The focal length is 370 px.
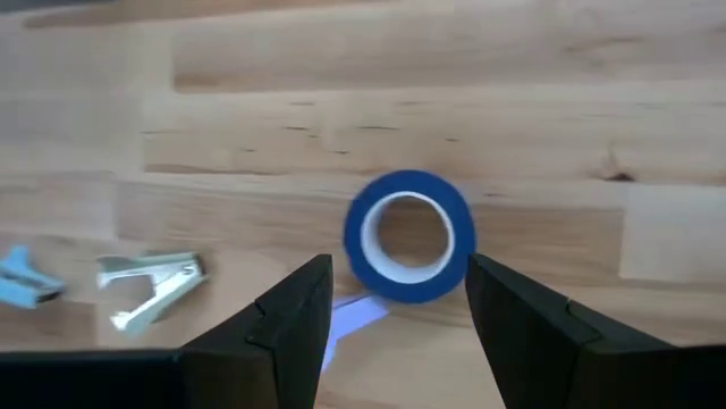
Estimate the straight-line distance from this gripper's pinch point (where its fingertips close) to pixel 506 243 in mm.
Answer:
95

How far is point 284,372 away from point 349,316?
118mm

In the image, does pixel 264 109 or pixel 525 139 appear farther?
pixel 264 109

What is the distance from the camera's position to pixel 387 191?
170 mm

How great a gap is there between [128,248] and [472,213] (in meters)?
0.214

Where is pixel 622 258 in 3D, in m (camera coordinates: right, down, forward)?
(0.120, 0.025, 0.174)

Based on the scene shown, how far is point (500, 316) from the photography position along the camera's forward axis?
8.4cm

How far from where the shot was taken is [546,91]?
176 millimetres

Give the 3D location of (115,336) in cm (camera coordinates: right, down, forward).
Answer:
(-17.0, 8.7, 24.4)

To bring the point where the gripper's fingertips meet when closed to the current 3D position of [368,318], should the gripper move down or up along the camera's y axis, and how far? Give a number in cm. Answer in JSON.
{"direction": "down", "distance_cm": 3.6}

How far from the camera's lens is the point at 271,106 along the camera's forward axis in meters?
0.207

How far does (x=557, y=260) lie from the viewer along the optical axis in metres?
0.180

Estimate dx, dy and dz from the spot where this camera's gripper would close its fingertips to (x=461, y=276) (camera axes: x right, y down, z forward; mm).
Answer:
(30, 13, 56)

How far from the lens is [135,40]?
0.224m

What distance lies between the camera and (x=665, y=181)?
0.168 m

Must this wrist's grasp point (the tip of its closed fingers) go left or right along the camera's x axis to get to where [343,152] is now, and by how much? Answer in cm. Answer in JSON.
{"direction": "left", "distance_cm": 2.5}

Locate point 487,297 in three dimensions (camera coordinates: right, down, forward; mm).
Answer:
(29, 22, 90)

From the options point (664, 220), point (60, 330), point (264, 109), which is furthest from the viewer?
point (60, 330)

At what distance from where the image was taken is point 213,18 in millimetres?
211

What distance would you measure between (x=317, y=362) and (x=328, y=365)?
135 millimetres

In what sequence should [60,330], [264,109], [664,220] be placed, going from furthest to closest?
[60,330]
[264,109]
[664,220]

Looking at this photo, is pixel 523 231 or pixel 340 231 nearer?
pixel 523 231

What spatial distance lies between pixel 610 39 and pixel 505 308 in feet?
0.506

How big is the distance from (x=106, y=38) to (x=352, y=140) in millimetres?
173

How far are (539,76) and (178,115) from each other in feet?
0.660

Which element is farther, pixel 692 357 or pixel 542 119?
pixel 542 119

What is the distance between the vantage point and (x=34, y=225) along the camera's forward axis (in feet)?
0.828
